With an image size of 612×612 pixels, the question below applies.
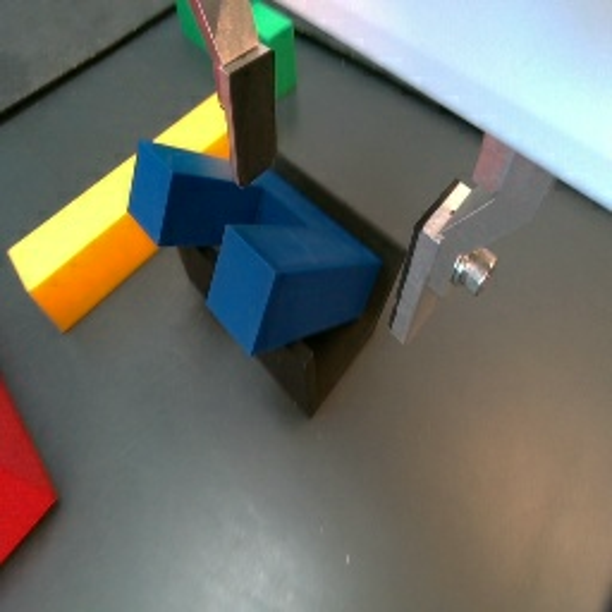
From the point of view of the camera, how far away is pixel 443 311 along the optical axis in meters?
0.240

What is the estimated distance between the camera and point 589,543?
0.582 feet

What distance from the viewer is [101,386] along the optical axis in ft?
0.769

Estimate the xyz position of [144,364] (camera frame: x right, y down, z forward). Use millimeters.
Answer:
(-99, 27, 239)

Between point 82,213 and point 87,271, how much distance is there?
3.0cm

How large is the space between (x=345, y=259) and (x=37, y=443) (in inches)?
7.80

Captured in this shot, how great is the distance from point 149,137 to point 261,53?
0.803 ft

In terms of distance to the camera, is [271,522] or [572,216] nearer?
[271,522]

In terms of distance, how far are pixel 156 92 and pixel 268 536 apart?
13.42 inches

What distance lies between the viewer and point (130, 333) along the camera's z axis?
0.821 feet

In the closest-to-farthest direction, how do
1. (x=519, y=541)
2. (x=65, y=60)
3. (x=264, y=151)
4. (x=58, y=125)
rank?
(x=264, y=151) → (x=519, y=541) → (x=58, y=125) → (x=65, y=60)

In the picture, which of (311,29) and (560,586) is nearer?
(560,586)

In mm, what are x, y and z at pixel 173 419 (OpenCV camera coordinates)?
(-74, 49, 221)

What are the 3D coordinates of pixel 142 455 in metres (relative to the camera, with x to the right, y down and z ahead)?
(-0.089, 0.063, 0.212)

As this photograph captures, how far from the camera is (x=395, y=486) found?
196 millimetres

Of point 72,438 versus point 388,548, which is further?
point 72,438

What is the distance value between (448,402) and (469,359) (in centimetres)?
2.7

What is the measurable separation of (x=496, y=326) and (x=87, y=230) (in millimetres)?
266

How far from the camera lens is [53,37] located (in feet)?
1.272

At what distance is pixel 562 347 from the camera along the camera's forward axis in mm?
223

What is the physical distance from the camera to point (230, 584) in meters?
0.181

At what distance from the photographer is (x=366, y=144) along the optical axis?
12.50 inches

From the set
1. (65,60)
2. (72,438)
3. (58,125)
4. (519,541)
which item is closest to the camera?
(519,541)
